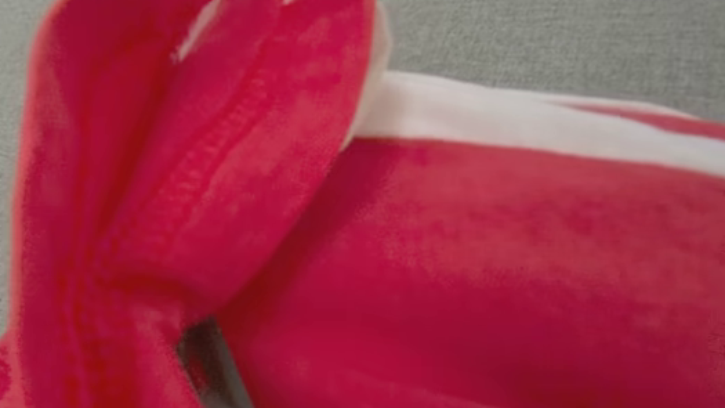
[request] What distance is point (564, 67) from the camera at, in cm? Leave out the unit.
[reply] 21.6
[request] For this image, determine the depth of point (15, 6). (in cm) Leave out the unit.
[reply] 28.7
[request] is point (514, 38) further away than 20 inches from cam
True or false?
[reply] false
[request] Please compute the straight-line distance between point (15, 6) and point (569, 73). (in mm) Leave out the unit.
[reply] 232
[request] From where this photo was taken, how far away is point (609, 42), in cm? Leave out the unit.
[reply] 21.9
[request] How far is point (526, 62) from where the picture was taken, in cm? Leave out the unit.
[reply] 21.8
